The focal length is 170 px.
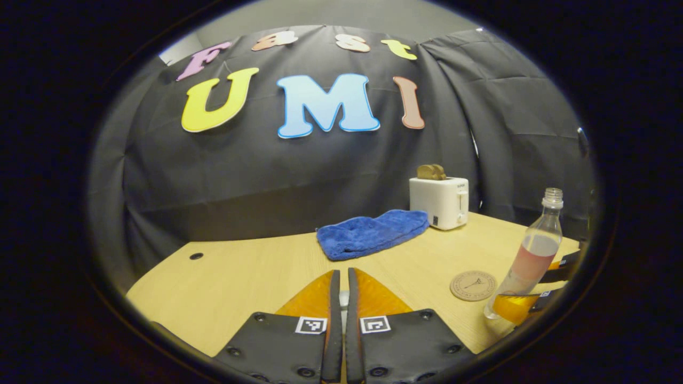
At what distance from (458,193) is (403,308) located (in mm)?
484

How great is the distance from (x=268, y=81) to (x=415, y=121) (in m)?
0.686

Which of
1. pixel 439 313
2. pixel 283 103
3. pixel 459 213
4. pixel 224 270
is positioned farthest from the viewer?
pixel 283 103

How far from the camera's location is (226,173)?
1.669ft

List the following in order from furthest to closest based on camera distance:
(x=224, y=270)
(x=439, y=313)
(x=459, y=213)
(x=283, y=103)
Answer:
(x=283, y=103)
(x=459, y=213)
(x=224, y=270)
(x=439, y=313)

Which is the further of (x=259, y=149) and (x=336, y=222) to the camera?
(x=336, y=222)

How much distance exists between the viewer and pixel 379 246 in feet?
1.398

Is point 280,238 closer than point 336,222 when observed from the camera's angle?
Yes

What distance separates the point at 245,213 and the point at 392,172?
1.956ft

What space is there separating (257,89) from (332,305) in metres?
0.771

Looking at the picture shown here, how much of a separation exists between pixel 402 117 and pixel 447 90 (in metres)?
0.418

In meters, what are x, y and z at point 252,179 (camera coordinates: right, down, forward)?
(-0.308, -0.077, 0.537)

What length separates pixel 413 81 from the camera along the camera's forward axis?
0.635 metres

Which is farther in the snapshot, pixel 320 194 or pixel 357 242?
pixel 320 194

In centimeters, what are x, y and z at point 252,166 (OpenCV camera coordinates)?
(-30.6, -12.9, 53.1)

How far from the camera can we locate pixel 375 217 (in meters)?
0.669

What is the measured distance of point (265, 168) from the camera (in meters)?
0.543

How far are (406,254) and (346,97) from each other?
2.135 feet

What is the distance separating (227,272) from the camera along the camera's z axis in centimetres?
33.9

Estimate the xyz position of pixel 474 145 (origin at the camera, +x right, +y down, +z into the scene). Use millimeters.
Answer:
(696, -316, 644)

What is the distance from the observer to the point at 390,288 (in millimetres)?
270

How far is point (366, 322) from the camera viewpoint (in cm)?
6.2

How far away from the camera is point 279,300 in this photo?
257 millimetres
